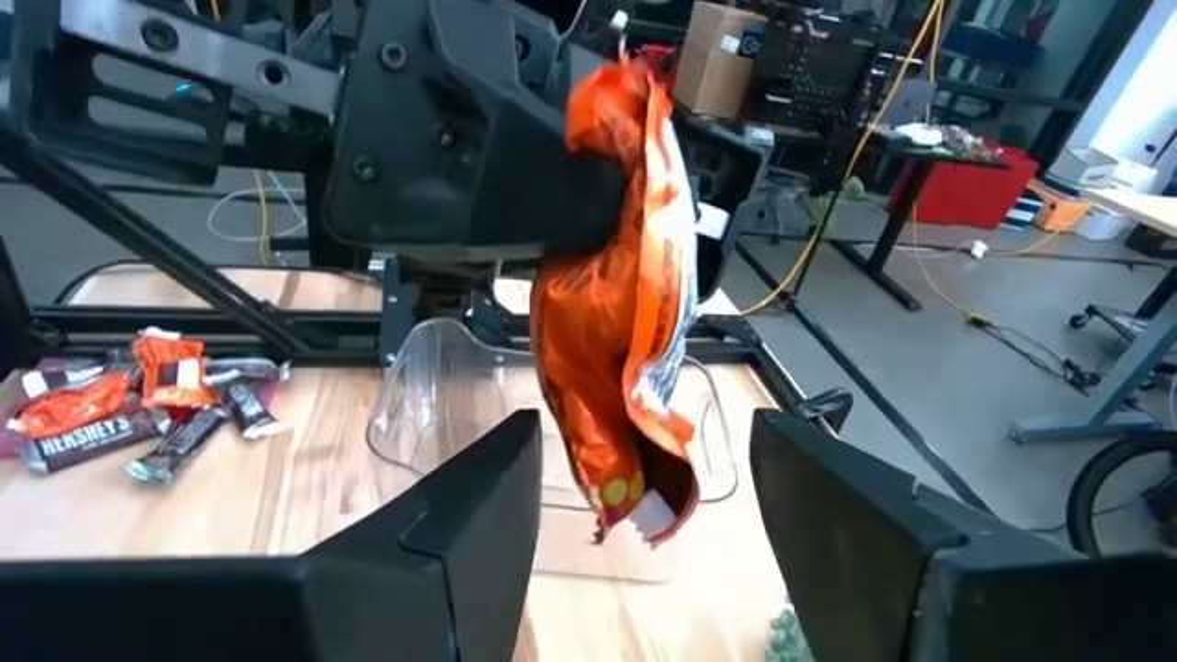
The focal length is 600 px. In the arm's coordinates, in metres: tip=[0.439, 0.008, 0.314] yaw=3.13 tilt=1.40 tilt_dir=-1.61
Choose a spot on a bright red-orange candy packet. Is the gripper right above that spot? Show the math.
Bright red-orange candy packet: pixel (622, 315)
Going straight down, the gripper lands at: (658, 432)
Offset right in the picture ≈ -0.011 m
Offset up in the picture ≈ 0.000 m
Picture right, in the arm's axes = (cos(yaw), sin(yaw)) = (cos(3.13), sin(3.13)) = (-1.000, 0.012)
Picture up, in the arm's axes = (-sin(yaw), cos(yaw)) = (-0.012, -1.000)
Move = offset right · picture right + offset up · picture up = -0.011 · (-1.000, 0.012) + 0.000 · (-0.012, -1.000) = (0.011, 0.000) m
Target = tip + move = (0.439, 0.008) + (0.011, 0.000) = (0.450, 0.008) m
Distance to move = √(0.011² + 0.000²) = 0.011 m
Lined up (within 0.02 m)? 0.011 < 0.02, so yes
